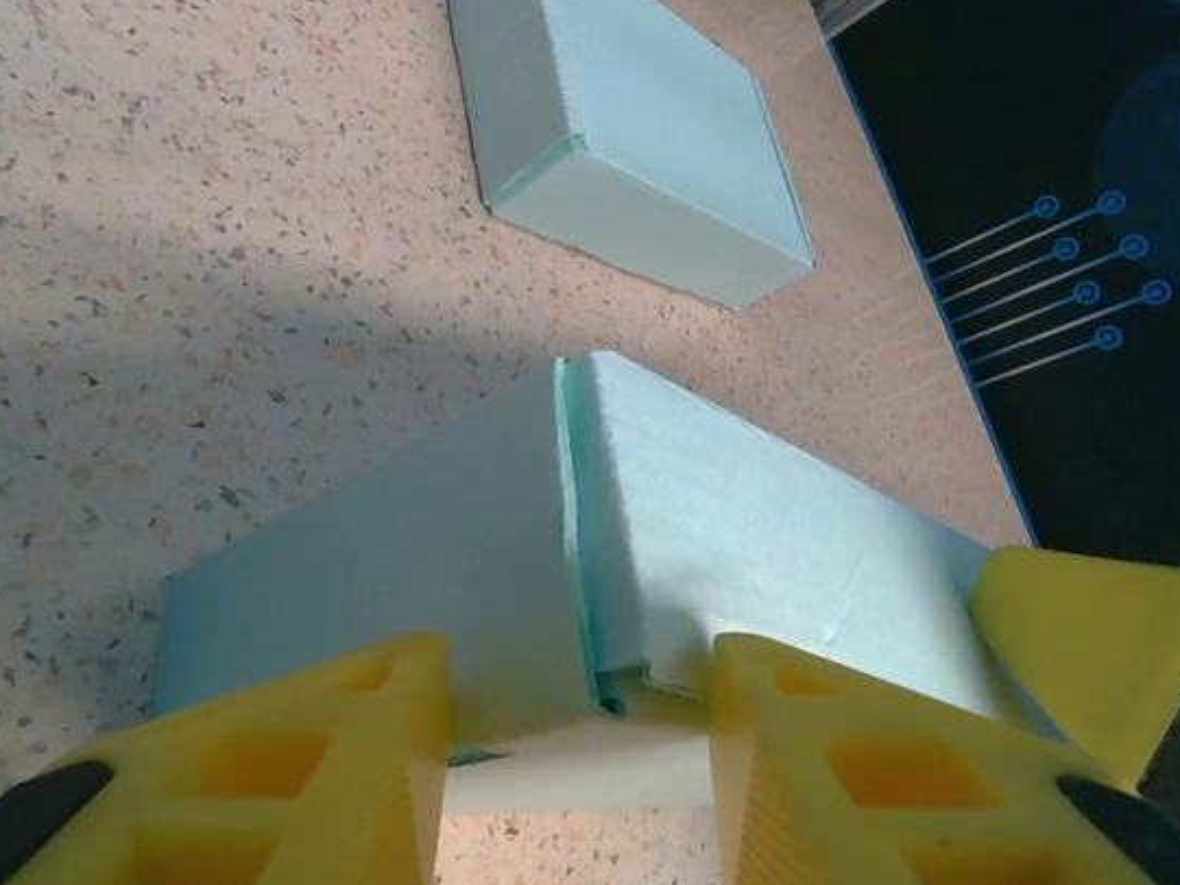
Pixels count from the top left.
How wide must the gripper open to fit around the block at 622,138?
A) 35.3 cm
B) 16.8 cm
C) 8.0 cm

B) 16.8 cm

